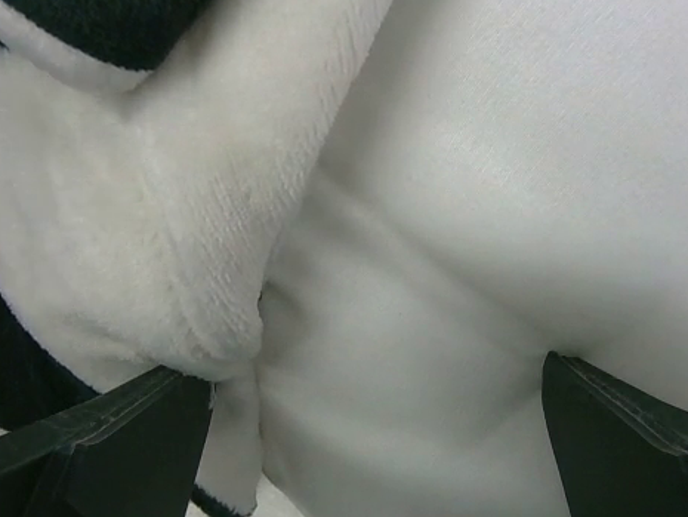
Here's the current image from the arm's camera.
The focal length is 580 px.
What distance is the spot at (633, 356) from the camera at (cm)?
It's 12.8 cm away.
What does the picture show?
A close-up from a gripper camera shows two dark gripper fingers against smooth white fabric, with fuzzy white and dark plush material on the left.
What is the depth value of the spot at (520, 191) (cm)?
Looks like 12.4 cm.
I'm trying to tell which is farther from the camera, the point seen at (573, 156) or the spot at (335, 505).
My answer is the spot at (335, 505).
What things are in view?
Smooth white fabric, fuzzy white and dark plush material, and two dark gripper fingers.
Quick one: depth of the spot at (380, 171) (cm)?
Depth: 13.3 cm.
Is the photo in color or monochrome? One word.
Color
